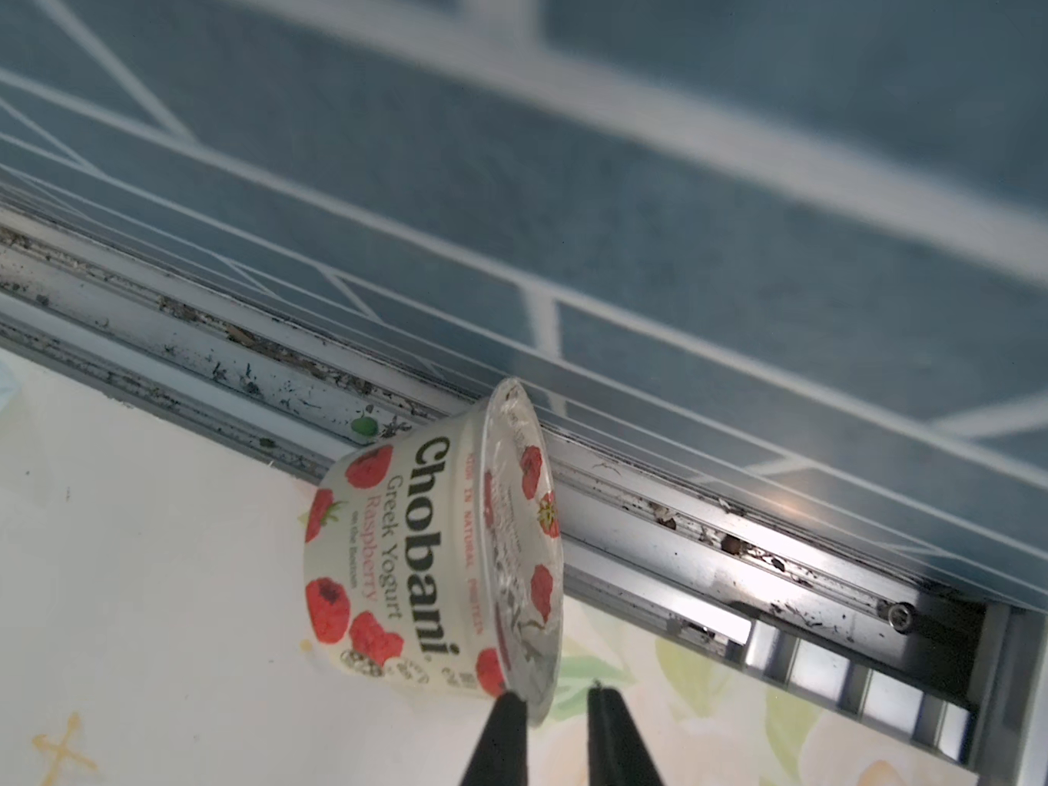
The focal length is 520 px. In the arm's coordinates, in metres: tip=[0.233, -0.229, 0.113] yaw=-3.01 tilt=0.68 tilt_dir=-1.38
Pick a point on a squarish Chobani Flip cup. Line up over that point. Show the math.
Squarish Chobani Flip cup: pixel (432, 561)
Where the gripper would land: (560, 619)
Gap right in the picture ≈ -0.028 m
Gap up in the picture ≈ 0.024 m
Picture right, in the arm's axes = (cos(yaw), sin(yaw)) = (cos(-3.01), sin(-3.01)) = (-0.991, -0.131)
Picture up, in the arm's axes = (-sin(yaw), cos(yaw)) = (0.131, -0.991)
Move = gap right × picture right + gap up × picture up = -0.028 × (-0.991, -0.131) + 0.024 × (0.131, -0.991) = (0.031, -0.020) m
New position = tip + move = (0.233, -0.229) + (0.031, -0.020) = (0.264, -0.249) m
Distance to move = √(0.031² + (-0.020)²) = 0.037 m
Lined up to begin with (within 0.02 m)? 0.037 ≥ 0.02, so no
